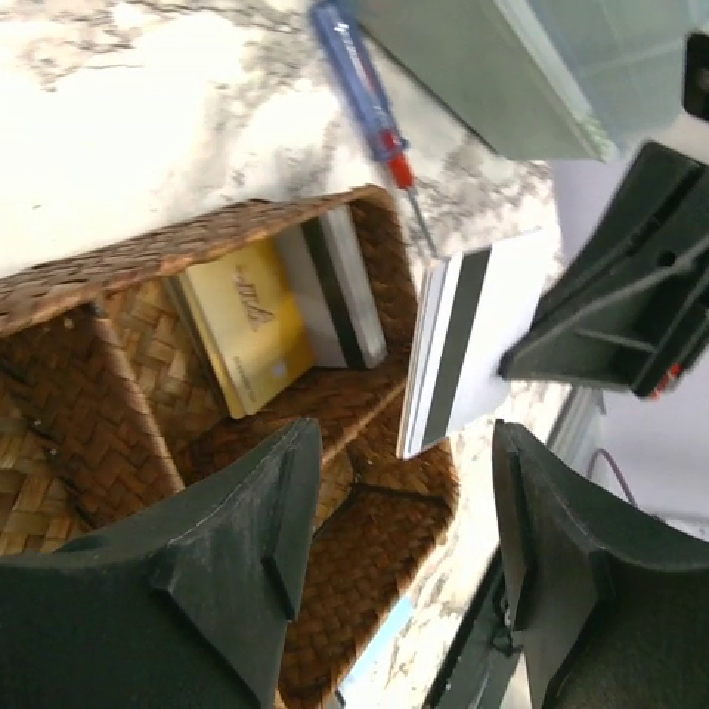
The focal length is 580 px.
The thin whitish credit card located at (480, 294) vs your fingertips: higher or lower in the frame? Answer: In the frame, the thin whitish credit card located at (480, 294) appears higher than the fingertips.
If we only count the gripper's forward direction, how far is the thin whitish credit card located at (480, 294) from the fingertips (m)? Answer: Approximately 0.059 m.
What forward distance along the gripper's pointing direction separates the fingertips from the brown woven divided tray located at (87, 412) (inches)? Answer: Approx. 0.9 in.
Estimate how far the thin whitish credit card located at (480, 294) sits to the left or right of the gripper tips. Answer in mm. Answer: Estimate: 23 mm to the right.
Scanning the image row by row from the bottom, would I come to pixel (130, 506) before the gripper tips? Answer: Yes.
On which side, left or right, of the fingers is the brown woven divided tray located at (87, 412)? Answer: That's left.
